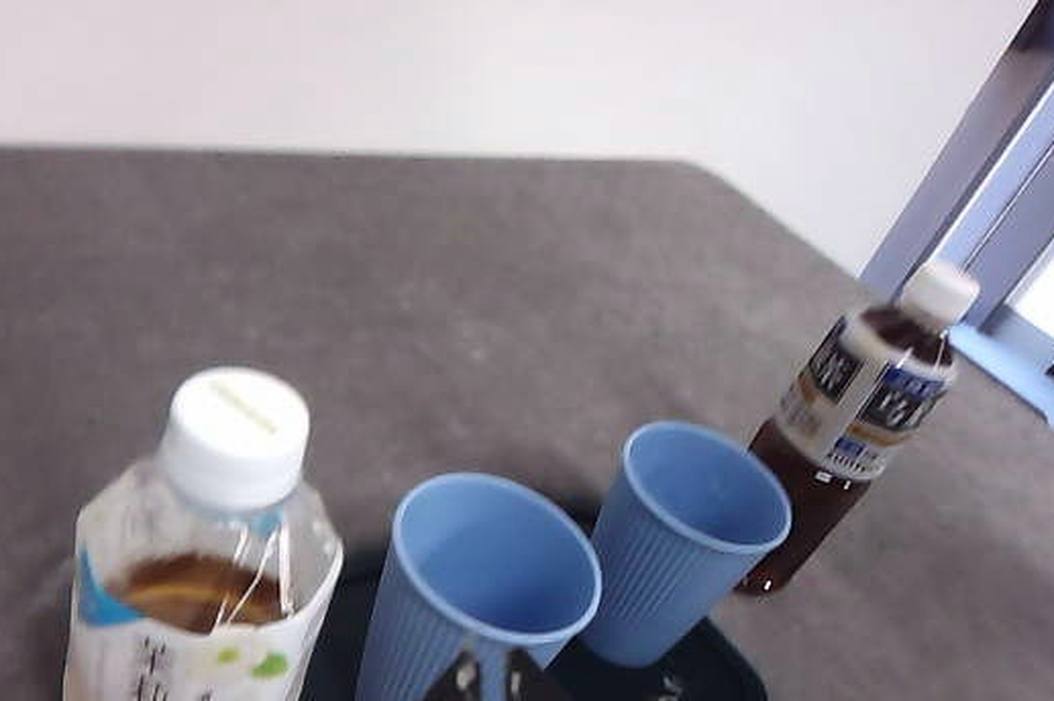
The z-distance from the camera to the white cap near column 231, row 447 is 8.0 in.
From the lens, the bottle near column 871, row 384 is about 17.8 in away.
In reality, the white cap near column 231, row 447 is 1.2 in wide.
